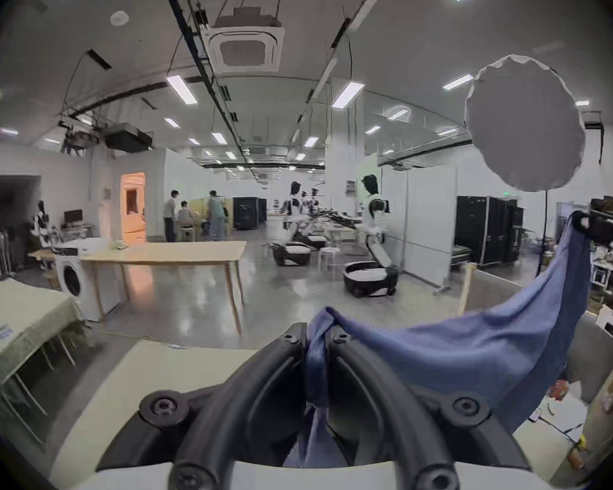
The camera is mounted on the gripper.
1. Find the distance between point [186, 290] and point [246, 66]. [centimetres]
342.0 centimetres
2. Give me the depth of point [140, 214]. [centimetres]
540.6 centimetres
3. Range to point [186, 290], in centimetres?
264.4 centimetres
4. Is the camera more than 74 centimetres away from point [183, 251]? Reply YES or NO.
YES
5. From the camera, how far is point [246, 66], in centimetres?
213.7 centimetres
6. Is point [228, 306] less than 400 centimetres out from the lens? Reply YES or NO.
YES
